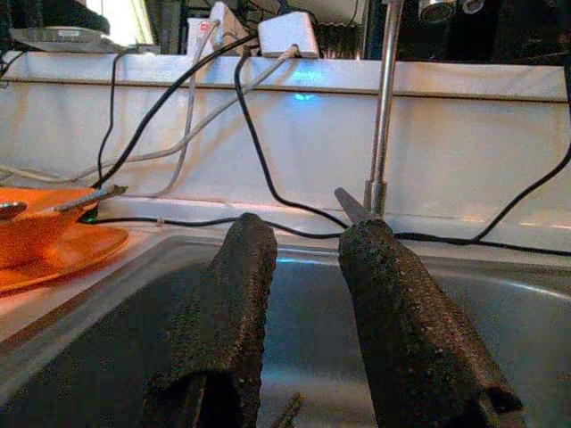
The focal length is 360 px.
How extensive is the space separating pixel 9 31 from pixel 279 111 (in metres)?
0.40

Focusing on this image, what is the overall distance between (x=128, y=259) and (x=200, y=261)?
0.259ft

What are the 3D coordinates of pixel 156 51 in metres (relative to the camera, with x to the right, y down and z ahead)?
(-0.186, -0.224, 0.509)

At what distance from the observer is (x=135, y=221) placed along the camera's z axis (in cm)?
51.1

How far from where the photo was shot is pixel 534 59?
442mm

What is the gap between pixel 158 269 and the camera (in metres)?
0.38

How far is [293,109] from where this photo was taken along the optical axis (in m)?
0.48

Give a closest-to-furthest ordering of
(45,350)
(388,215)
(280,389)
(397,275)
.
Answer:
(397,275) → (45,350) → (280,389) → (388,215)

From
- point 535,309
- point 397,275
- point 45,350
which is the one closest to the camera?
point 397,275

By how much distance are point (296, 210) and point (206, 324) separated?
1.444 ft

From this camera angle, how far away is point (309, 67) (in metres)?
0.45

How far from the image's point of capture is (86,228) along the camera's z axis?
1.426 feet

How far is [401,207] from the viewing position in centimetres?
50.1

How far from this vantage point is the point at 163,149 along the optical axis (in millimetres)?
506

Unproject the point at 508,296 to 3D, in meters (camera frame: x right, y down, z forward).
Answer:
(0.248, 0.100, 0.392)

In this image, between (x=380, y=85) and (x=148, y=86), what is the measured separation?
31.4 cm

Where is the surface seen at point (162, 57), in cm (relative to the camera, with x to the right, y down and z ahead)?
(-16.3, -19.8, 46.9)

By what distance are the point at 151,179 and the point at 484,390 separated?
1.741 feet

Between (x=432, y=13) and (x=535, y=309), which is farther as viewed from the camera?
(x=535, y=309)

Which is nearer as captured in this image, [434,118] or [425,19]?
[425,19]

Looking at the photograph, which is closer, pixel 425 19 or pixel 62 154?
pixel 425 19

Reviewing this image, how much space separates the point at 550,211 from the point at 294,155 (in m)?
0.35

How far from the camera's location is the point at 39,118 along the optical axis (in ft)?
1.73
